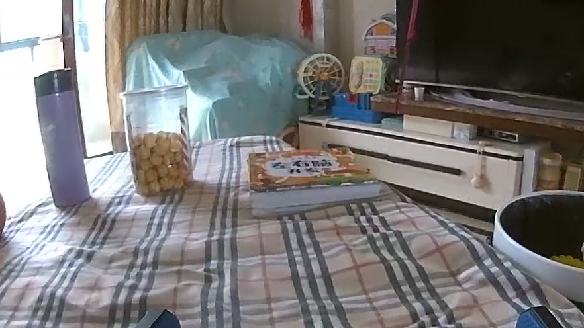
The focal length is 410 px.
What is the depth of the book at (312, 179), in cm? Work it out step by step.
Physical span ≈ 15.6 cm
Opposite edges: (249, 184), (371, 175)
Span in the image = √((371 - 249)² + (184 - 175)²) = 122 px
Depth = focal length × physical span / span in the image = 410 × 15.6 / 122 = 52.4 cm
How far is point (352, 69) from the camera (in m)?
2.035
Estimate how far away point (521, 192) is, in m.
1.461
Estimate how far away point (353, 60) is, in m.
2.018
